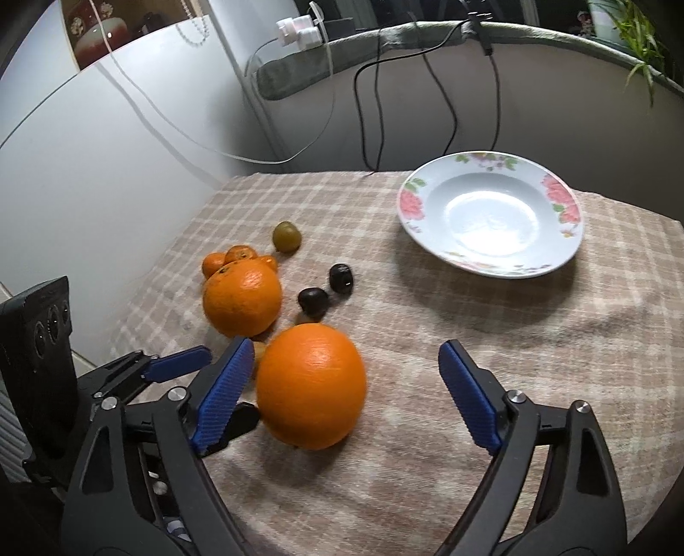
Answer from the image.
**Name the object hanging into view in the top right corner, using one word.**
Plant

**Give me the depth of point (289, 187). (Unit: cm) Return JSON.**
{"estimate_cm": 38.3}

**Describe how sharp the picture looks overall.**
Mostly clear and in focus

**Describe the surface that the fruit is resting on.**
A beige and white checked tablecloth

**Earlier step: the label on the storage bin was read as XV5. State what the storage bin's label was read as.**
The storage bin's label was read as XV5.

